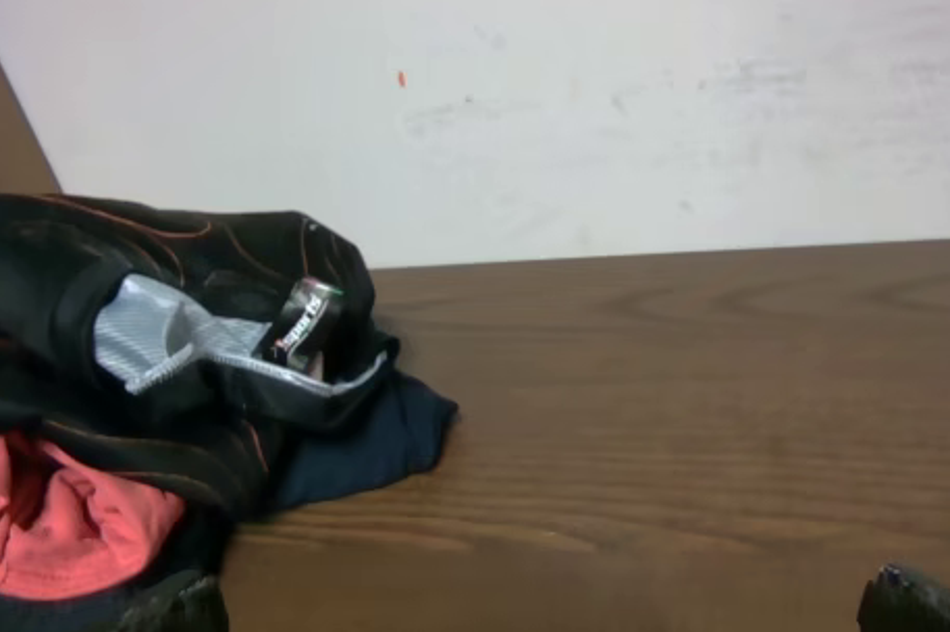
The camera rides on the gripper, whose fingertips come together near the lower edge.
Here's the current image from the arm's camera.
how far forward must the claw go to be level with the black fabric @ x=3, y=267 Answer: 0.210m.
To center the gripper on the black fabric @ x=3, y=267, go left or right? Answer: Left.
